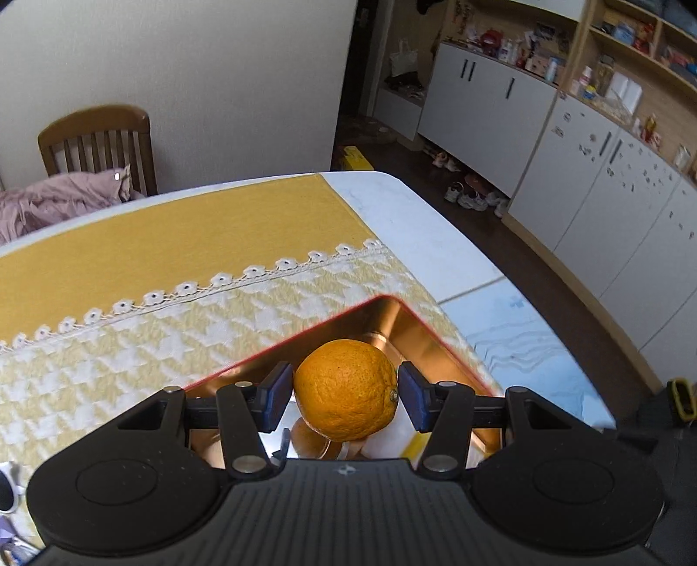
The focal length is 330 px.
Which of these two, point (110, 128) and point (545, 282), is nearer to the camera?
point (110, 128)

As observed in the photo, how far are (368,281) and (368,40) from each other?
9.691ft

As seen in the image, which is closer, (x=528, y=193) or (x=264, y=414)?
(x=264, y=414)

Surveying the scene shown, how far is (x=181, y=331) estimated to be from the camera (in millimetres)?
263

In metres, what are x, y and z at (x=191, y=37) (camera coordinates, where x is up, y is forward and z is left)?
(0.758, 0.670, 0.464)

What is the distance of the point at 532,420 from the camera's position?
0.080m

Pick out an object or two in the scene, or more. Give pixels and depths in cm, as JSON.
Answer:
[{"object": "wooden chair", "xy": [100, 144], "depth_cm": 70.9}, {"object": "red tin", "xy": [331, 324], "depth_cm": 22.8}]

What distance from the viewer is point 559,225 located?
1.578 metres

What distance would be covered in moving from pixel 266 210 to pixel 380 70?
2774mm

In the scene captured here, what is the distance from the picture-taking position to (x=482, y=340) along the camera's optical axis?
315 mm

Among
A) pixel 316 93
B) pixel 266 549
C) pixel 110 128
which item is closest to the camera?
pixel 266 549

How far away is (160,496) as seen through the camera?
45 millimetres

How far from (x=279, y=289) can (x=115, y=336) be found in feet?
0.554

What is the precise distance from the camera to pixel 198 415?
0.290ft

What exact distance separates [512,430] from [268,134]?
1.210 metres

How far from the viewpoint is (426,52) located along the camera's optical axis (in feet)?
7.184

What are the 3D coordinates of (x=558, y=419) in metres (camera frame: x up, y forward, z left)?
(-0.035, 0.070, -0.058)

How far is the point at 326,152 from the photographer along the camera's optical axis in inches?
49.31
